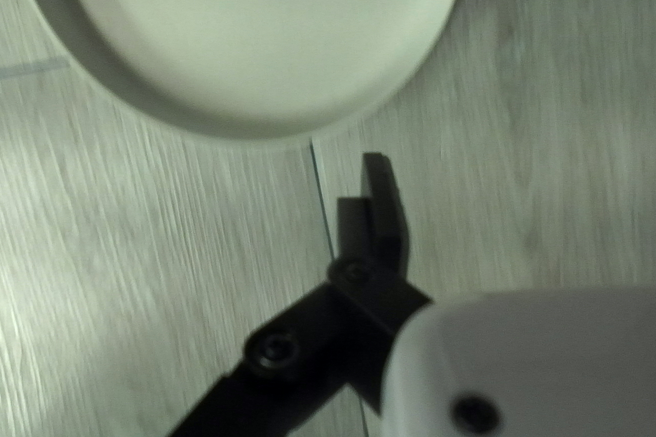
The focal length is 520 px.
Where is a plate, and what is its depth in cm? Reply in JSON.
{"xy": [254, 20], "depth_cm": 31.9}
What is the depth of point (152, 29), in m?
0.312
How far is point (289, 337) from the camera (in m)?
0.100
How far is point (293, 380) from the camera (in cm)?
9.5
